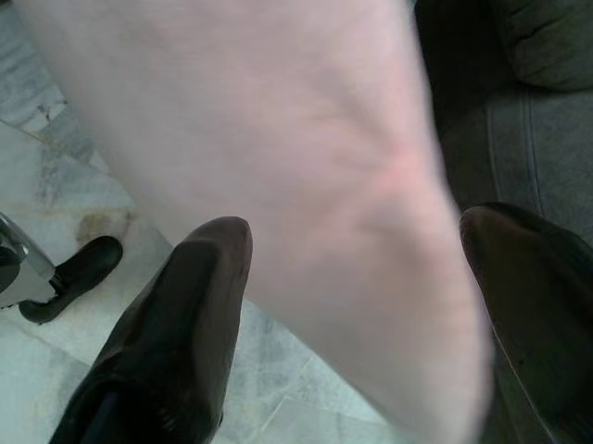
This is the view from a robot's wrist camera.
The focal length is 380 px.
As for pixel (526, 220) and pixel (272, 389), the farther away is pixel (272, 389).
As for pixel (565, 43) and pixel (79, 371), the farther away is pixel (79, 371).
Pixel (320, 401) sits 0.67 m from the camera.
From the viewpoint of this photo, pixel (96, 163) is 0.76 m away.
The estimated depth of pixel (68, 312) from the camera is 0.67 m.
Pixel (320, 401) and pixel (565, 43) are 0.62 m apart.
The estimated distance from pixel (526, 220) to pixel (79, 371) is 0.76 m.
